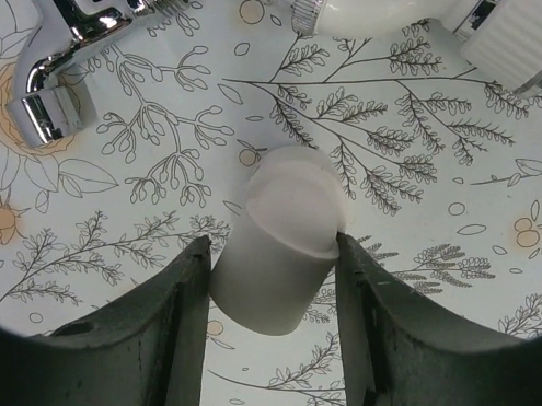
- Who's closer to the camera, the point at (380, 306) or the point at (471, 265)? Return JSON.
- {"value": "point at (380, 306)"}
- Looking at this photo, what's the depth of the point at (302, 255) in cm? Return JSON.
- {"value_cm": 12.3}
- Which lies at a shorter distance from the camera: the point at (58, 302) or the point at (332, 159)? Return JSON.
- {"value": "point at (332, 159)"}
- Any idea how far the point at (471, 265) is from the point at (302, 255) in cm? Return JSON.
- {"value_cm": 9.3}
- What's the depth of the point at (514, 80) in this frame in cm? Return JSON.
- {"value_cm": 12.9}
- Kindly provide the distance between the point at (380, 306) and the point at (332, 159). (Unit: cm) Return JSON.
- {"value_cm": 9.1}
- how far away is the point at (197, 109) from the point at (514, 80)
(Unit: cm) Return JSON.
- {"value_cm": 11.1}
